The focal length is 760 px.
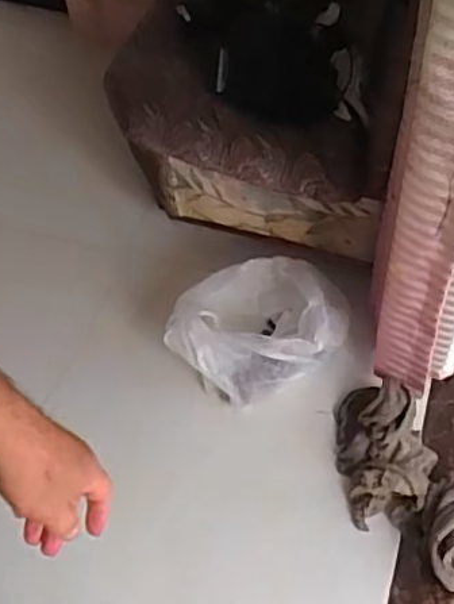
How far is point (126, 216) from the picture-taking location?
183.6cm

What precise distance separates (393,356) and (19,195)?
1016 millimetres

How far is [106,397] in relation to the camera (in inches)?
64.75

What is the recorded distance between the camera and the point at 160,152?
1.489m

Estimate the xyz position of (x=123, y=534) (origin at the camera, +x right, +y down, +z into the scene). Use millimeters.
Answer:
(-189, 427, 1481)

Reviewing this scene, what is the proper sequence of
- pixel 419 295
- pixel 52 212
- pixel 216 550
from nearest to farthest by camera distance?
1. pixel 419 295
2. pixel 216 550
3. pixel 52 212

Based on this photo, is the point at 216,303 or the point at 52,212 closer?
the point at 216,303

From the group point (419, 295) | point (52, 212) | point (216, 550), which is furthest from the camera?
point (52, 212)

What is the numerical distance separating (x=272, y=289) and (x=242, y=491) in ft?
1.305

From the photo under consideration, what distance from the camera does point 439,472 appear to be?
4.734ft

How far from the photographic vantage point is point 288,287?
1579mm

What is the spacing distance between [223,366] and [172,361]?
6.86 inches

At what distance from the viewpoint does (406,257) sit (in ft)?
3.957

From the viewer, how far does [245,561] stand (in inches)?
56.58

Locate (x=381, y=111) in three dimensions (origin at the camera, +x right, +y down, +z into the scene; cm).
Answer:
(28.0, -34.5, 132.8)

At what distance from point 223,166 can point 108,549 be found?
2.406 feet

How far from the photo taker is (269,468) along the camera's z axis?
4.970 ft

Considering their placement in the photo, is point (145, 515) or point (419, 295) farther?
point (145, 515)

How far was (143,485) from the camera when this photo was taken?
1535mm

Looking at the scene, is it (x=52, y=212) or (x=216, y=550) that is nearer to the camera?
(x=216, y=550)

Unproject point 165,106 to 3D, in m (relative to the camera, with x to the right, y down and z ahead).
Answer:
(-0.124, -0.393, 1.503)

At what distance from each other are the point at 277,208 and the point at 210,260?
0.244 meters

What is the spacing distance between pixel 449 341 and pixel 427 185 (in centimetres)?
41.0
